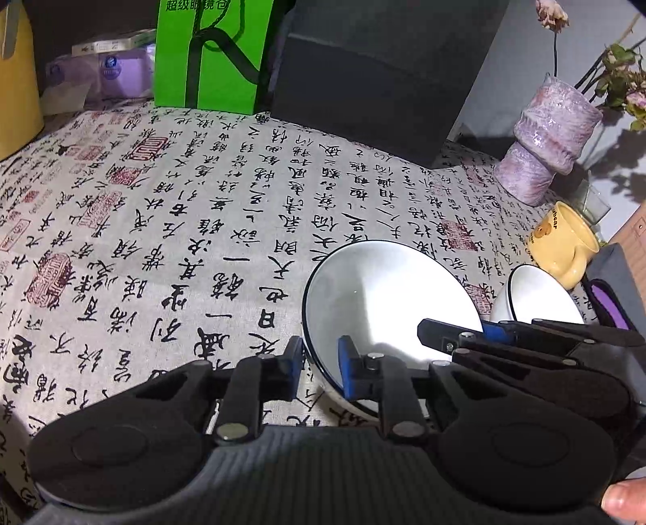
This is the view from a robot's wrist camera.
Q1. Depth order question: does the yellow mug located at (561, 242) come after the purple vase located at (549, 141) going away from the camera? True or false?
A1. False

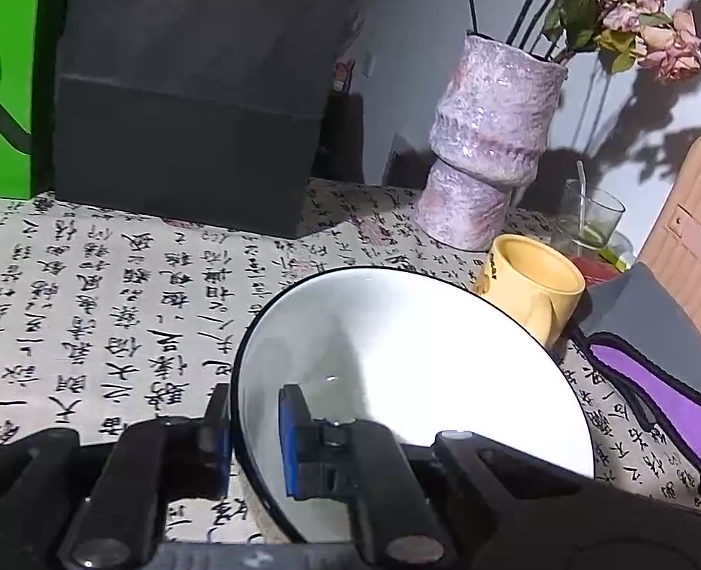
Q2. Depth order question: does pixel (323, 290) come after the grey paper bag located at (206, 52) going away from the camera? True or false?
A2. False

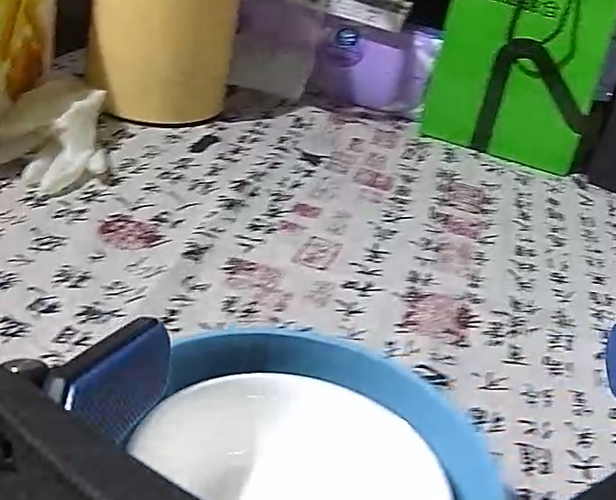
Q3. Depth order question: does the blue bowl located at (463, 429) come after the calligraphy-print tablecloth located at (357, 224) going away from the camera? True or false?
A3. False

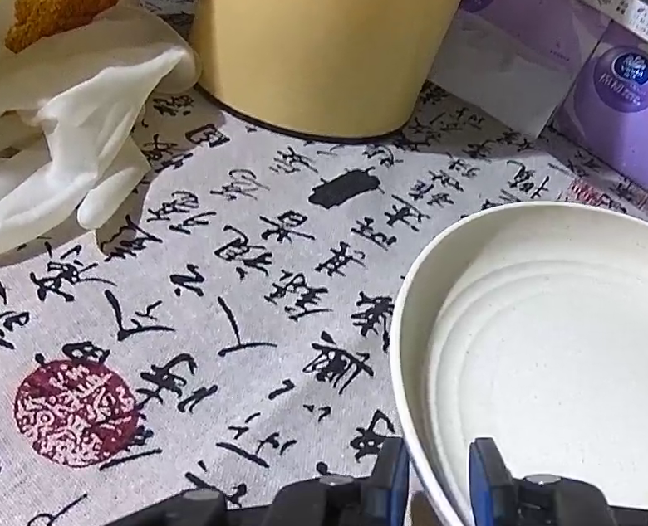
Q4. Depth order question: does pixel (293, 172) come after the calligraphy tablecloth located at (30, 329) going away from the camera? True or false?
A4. True

